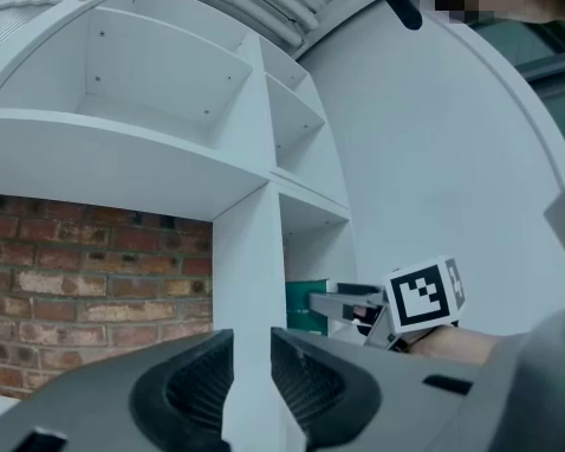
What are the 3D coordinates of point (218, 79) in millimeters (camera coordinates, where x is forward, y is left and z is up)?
(357, 140, 362)

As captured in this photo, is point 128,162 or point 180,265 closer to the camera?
point 128,162

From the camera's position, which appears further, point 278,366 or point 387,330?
point 387,330

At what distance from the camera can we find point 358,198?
2.454 feet

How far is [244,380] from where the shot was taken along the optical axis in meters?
0.240

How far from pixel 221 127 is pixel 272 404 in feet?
1.920

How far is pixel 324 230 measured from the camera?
49.6 centimetres

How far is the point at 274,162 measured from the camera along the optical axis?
293 millimetres

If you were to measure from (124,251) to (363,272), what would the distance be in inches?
30.97

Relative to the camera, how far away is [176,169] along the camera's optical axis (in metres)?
0.214

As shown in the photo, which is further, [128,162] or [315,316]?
[315,316]

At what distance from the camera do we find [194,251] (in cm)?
44.1

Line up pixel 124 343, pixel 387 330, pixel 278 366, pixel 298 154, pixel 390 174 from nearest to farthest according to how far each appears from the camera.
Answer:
1. pixel 278 366
2. pixel 387 330
3. pixel 124 343
4. pixel 298 154
5. pixel 390 174

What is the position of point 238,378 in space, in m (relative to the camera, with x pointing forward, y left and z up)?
(0.252, 0.071, -0.278)

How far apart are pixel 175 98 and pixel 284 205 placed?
408mm

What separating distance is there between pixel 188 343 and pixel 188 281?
0.400 m

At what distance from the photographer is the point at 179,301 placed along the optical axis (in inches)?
14.95

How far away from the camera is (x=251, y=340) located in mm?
248

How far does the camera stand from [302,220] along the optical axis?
1.410ft

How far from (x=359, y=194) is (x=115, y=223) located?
845mm

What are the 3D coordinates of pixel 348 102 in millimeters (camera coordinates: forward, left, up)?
(830, -351, 631)

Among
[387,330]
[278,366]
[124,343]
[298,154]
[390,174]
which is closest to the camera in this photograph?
[278,366]

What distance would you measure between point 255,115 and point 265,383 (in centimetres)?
47.0
